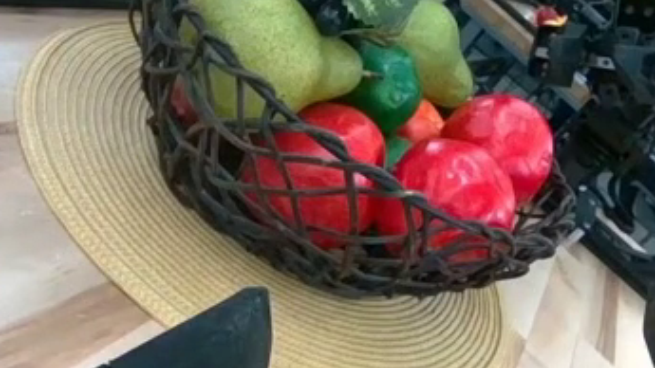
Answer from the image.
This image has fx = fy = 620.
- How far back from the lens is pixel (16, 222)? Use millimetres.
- Approx. 293 millimetres.
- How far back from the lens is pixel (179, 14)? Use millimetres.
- Approx. 289 millimetres.
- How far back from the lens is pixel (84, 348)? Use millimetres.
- Approx. 263 millimetres.
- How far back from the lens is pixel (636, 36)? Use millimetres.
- Approx. 548 millimetres.
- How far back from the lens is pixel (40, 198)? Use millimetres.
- Approx. 311 millimetres.
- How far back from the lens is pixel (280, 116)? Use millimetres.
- Approx. 276 millimetres.
